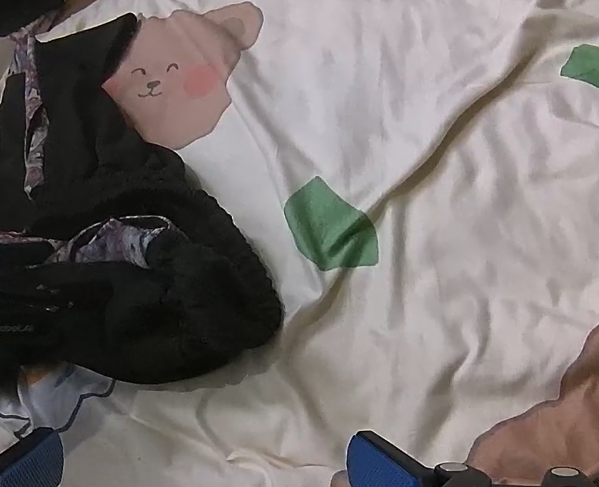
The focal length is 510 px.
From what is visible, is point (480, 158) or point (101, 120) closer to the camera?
point (480, 158)

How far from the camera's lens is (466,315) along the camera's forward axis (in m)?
0.253

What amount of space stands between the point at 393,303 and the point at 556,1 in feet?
0.836

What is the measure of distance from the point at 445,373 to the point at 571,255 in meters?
0.093

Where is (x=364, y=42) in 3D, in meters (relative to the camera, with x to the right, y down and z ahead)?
(0.053, -0.151, 0.365)

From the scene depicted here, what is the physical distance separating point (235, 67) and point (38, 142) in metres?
0.181

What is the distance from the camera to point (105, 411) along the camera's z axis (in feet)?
0.990

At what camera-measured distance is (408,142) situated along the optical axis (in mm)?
309

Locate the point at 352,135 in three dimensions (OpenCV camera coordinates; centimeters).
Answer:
(3.6, -7.0, 33.0)

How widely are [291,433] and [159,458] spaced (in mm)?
82

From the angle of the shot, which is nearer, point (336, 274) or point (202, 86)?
point (336, 274)

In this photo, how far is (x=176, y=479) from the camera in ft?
0.842

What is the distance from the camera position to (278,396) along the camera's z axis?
0.873 feet

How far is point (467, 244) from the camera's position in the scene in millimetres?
271

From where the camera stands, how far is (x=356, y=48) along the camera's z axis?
365 mm

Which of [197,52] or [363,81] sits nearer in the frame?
[363,81]

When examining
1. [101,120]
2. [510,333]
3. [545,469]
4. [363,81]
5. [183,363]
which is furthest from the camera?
[101,120]

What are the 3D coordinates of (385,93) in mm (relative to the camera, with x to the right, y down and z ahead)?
(60, -102, 337)

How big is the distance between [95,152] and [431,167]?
251 millimetres

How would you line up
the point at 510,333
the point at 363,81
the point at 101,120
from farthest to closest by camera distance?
the point at 101,120 > the point at 363,81 > the point at 510,333

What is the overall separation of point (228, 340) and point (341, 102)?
0.182 metres

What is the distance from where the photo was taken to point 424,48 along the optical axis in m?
0.341

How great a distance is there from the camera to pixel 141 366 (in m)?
0.273
